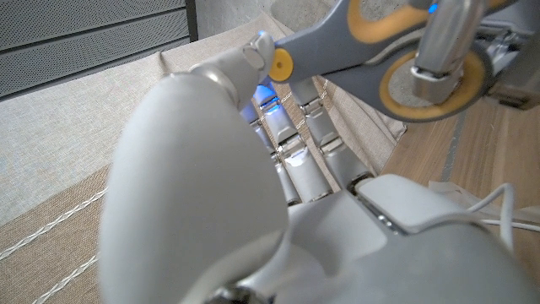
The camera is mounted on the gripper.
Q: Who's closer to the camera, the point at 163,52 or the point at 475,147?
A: The point at 475,147 is the nearer one.
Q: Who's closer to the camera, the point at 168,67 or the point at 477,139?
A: The point at 477,139 is the nearer one.
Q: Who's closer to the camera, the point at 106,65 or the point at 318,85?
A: The point at 318,85 is the nearer one.
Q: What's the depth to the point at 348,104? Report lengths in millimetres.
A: Around 794 mm.
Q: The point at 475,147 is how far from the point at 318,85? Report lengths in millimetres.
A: Roughly 553 mm in a straight line.
